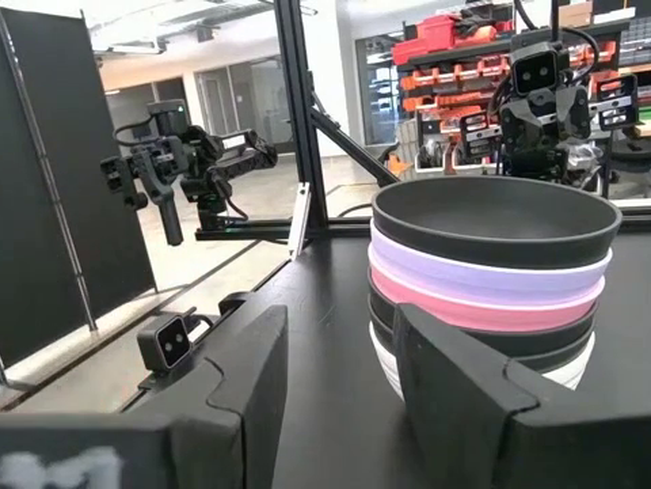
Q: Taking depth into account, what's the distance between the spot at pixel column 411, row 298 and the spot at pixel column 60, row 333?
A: 8.6ft
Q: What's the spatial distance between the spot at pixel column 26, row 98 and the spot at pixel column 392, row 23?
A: 12.3ft
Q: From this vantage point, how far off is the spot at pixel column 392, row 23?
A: 15.4ft
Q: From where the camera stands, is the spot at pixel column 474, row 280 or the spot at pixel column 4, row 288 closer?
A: The spot at pixel column 474, row 280
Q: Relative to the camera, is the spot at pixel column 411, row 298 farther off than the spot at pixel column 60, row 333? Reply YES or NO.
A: NO
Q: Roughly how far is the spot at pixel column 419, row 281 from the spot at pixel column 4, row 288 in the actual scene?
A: 8.0ft
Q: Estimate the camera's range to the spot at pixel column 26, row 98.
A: 7.0ft
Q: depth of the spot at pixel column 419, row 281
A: 0.8ft
